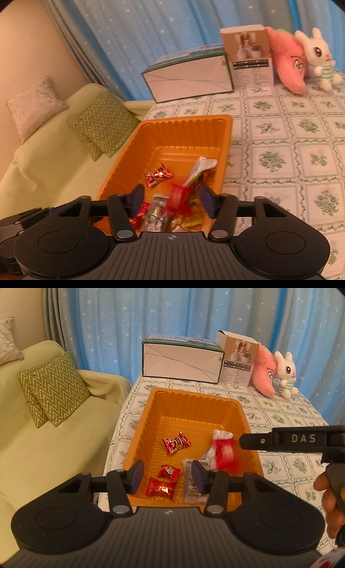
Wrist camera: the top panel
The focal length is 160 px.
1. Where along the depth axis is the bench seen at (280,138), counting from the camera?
27 cm
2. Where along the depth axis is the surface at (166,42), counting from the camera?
74 cm
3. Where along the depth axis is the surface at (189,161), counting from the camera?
33 cm
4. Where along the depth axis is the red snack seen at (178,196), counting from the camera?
22 cm
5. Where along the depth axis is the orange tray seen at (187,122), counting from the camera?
32 cm
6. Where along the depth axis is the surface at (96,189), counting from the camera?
87 cm
